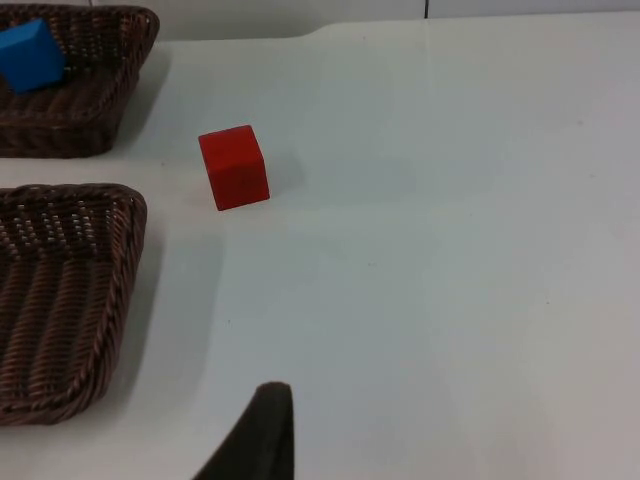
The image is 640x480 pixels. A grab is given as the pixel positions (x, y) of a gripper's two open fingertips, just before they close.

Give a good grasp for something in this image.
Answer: [[196, 182], [273, 163]]

